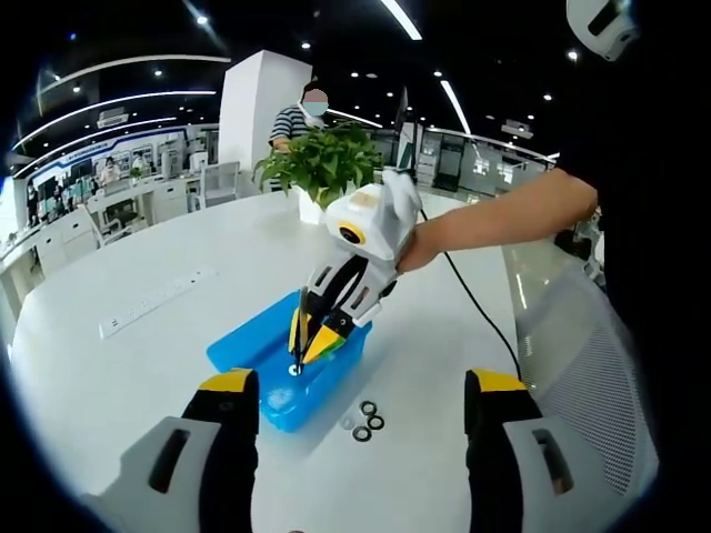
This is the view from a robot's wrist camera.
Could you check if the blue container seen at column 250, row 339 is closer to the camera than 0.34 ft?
No

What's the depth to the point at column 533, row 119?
10.4 ft or so.

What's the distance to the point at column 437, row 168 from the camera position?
Approximately 18.3 ft.

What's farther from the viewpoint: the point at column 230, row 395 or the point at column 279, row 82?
The point at column 279, row 82, by depth.

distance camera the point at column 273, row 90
8.2 ft, roughly.

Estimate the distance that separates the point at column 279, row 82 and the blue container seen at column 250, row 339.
It's about 12.2 ft.

